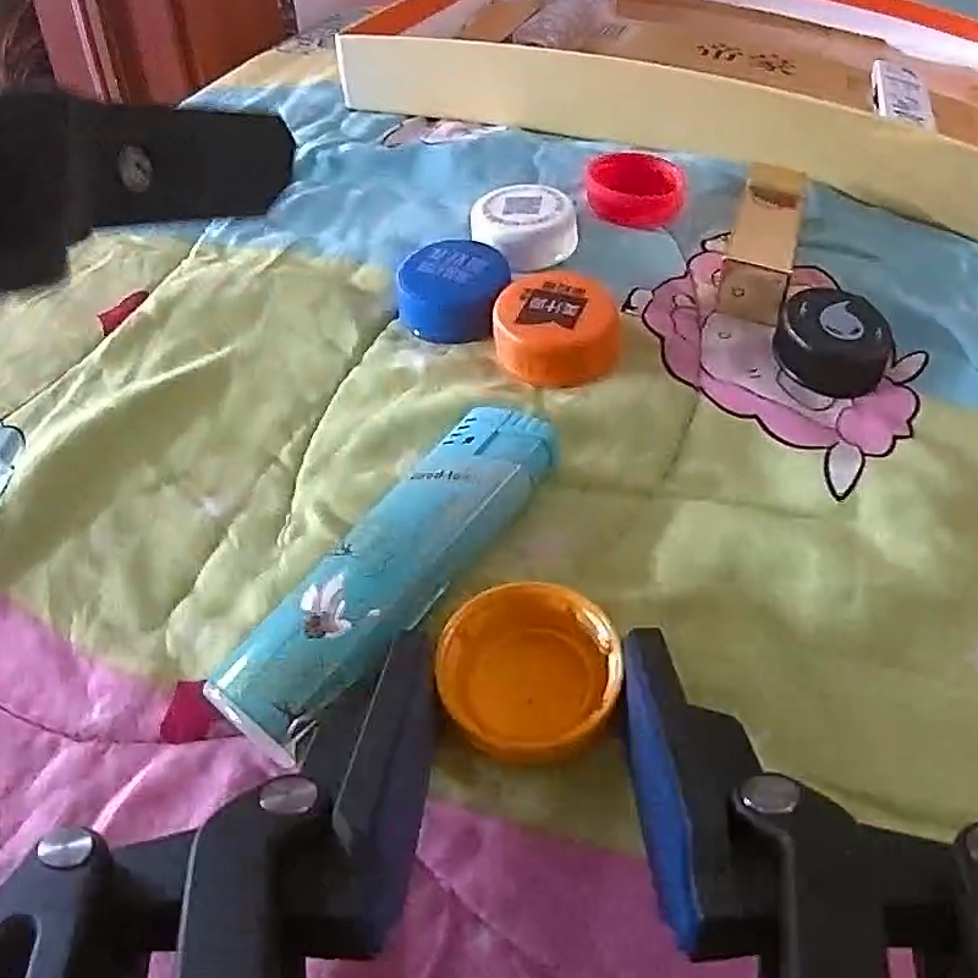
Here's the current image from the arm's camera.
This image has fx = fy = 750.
Input: What's the actual width across the orange cap seen at (x=554, y=327)? Answer in m. Roughly is fine.
Output: 0.03
Input: Which is further off, the blue cap seen at (x=454, y=286) or the teal tube?
Output: blue cap
Input: What's farther from the viewpoint: the upturned orange lid or the white cap seen at (x=526, y=219)?
Output: white cap
Input: The gold box — depth? Answer in m. Roughly is fine.
Output: 0.18
Input: How far into the scene is the black cap seen at (x=835, y=336), counting from the camera? Answer in m. Roughly is fine.
Output: 0.17
Input: If you measured straight from the orange cap seen at (x=554, y=327) to the red cap seen at (x=636, y=185) with a ruler, what would you get? Answer in m. Roughly is fine.
Output: 0.09
